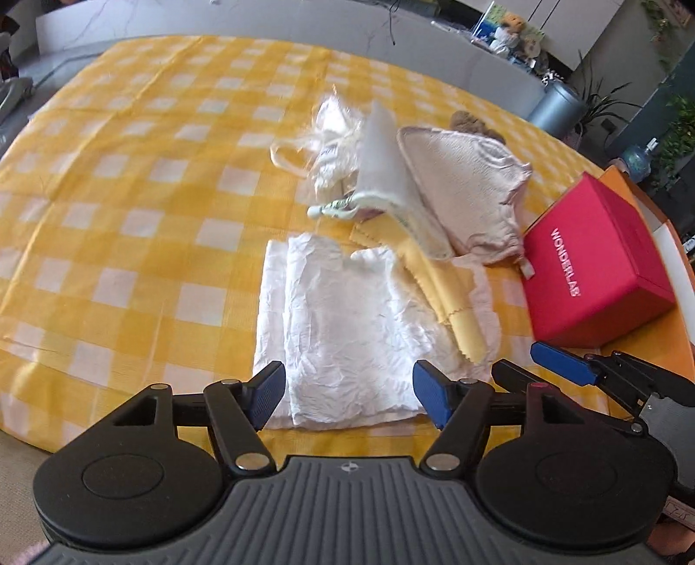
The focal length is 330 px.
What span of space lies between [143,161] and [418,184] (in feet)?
0.75

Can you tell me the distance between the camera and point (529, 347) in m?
0.25

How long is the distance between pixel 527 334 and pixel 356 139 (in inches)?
8.42

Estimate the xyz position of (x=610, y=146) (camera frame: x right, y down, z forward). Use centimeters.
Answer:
(206.7, -114.5, 176.1)

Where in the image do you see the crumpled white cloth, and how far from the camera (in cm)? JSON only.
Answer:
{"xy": [343, 322], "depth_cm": 18.6}

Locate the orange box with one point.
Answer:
[656, 343]

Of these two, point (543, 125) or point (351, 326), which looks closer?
point (351, 326)

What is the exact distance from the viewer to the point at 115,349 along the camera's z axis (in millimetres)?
156

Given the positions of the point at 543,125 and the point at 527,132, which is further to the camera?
the point at 543,125

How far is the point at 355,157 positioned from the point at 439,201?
0.09 meters

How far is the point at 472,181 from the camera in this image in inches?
10.80

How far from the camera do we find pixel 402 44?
121.6 centimetres

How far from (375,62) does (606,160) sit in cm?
250.8

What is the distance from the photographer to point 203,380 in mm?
167

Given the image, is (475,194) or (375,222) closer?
(375,222)

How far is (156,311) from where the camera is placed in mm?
175

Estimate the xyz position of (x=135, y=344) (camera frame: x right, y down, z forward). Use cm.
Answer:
(-12.8, 3.2, 16.1)

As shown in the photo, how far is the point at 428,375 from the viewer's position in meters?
0.12

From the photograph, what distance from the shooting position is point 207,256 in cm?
20.1
